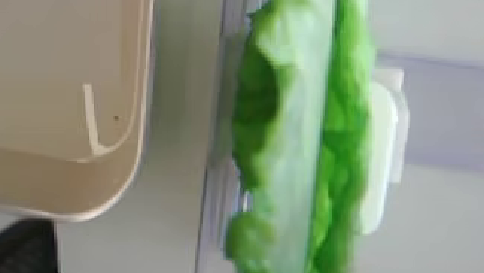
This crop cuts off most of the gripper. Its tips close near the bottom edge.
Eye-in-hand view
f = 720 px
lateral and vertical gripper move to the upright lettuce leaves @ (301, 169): right by 0 cm, then up by 2 cm
